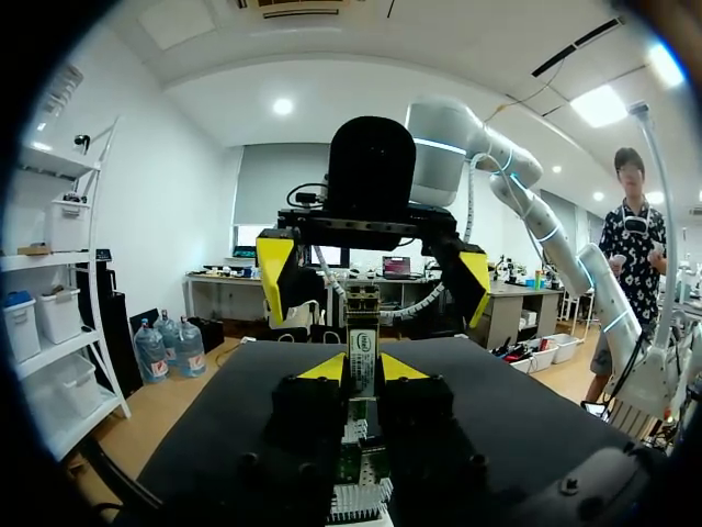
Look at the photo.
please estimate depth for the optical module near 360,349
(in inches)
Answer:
3.9
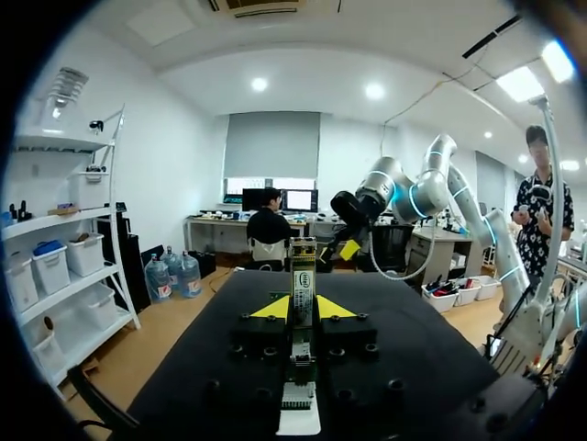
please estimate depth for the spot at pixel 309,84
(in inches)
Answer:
79.1
